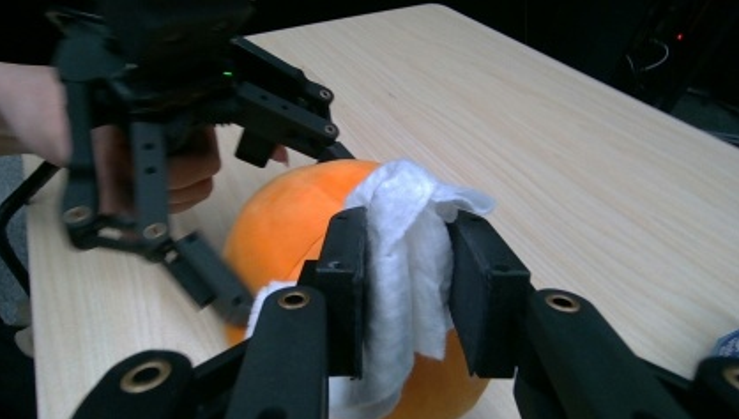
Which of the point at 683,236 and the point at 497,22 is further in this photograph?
the point at 497,22

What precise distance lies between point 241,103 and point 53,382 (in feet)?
0.593

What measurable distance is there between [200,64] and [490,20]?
1.429 m

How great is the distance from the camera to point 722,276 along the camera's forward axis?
276mm

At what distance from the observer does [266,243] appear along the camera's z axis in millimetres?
118

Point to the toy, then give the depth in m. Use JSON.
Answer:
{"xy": [276, 220], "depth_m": 0.118}

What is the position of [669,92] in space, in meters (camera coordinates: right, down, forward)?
(1.055, -0.411, 1.349)

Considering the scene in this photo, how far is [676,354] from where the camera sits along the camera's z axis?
23.2 centimetres

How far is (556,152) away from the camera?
371 millimetres

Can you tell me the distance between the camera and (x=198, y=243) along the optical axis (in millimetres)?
135

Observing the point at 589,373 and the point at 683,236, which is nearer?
the point at 589,373

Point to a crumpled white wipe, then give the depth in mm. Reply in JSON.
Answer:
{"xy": [403, 228], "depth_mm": 84}

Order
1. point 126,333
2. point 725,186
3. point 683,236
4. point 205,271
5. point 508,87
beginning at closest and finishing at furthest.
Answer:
point 205,271 < point 126,333 < point 683,236 < point 725,186 < point 508,87

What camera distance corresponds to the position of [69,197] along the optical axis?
0.413ft

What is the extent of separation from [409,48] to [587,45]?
1242 mm

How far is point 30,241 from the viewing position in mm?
265

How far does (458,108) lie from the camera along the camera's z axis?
41.9 cm

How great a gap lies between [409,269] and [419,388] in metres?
0.034

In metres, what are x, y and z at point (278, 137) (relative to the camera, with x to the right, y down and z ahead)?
(-0.043, -0.035, 0.184)
